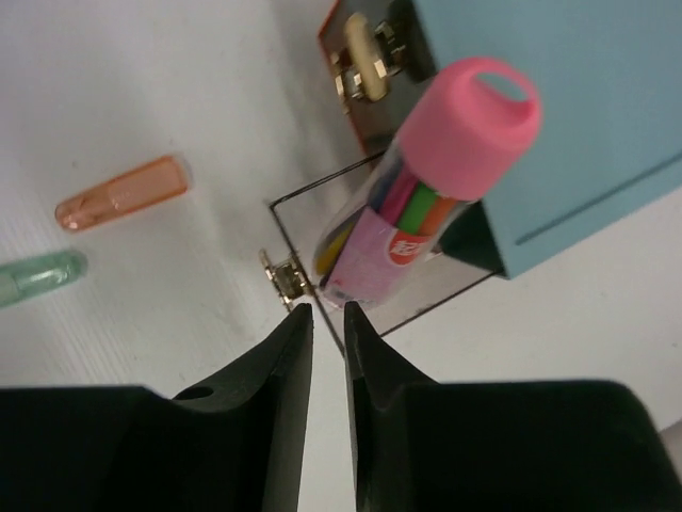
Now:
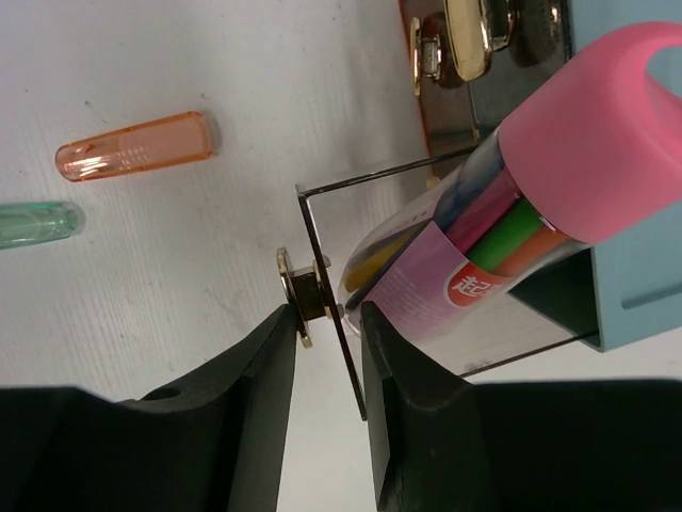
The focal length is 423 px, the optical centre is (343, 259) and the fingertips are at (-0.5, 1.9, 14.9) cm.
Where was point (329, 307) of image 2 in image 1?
[306, 287]
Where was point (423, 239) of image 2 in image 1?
[363, 221]
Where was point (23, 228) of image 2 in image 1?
[36, 279]
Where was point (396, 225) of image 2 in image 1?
[345, 215]
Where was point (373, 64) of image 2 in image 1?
[308, 93]
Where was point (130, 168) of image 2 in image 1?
[121, 211]
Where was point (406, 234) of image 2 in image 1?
[352, 220]
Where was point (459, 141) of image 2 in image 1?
[387, 142]
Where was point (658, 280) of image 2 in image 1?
[536, 220]
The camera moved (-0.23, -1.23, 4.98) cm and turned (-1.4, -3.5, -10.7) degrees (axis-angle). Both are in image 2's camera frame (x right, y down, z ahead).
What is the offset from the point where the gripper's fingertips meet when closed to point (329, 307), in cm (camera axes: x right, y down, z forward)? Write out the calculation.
Match in image 1: (306, 287)
Lens distortion: small
Corrected for the turn = (306, 287) rotated by (1.4, 3.5, 10.7) degrees = (328, 272)
Parallax in y = 272 - 307 = -35 px
Pixels from centre = 272 - 259 = 13 px
Depth = (focal length * move down - pixels from centre * move ahead) / parallax = (423 * (-1.23) - 13 * 4.98) / (-35) = (-520.29 - 64.74) / (-35) = -585.03 / (-35) = 16.7 cm
Right of the camera = (x - centre x) * depth / focal length = (329 - 343) * 16.7 / 423 = -0.6 cm
Down from the camera = (y - centre y) * depth / focal length = (307 - 259) * 16.7 / 423 = 1.9 cm
Offset = (right, down, depth) - fingertips = (-0.6, 1.9, 16.7) - (-0.5, 1.9, 14.9) = (-0.1, 0.0, 1.8) cm
If I closed now, would that point be between the fingertips? maybe
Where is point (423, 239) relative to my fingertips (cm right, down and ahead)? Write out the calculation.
Match in image 1: (363, 221)
Lens distortion: small
Corrected for the turn = (363, 221) rotated by (1.4, 3.5, 10.7) degrees = (397, 217)
Parallax in x = 397 - 423 = -26 px
Pixels from centre = 397 - 343 = 54 px
Depth = (focal length * move right - pixels from centre * move ahead) / parallax = (423 * (-0.23) - 54 * 4.98) / (-26) = (-97.29 - 268.92) / (-26) = -366.21 / (-26) = 14.1 cm
Right of the camera = (x - centre x) * depth / focal length = (423 - 343) * 14.1 / 423 = 2.7 cm
Down from the camera = (y - centre y) * depth / focal length = (239 - 259) * 14.1 / 423 = -0.7 cm
Offset = (right, down, depth) - fingertips = (2.7, -0.7, 14.1) - (-0.5, 1.9, 14.9) = (3.2, -2.6, -0.8) cm
If I closed now, would that point be between the fingertips? no
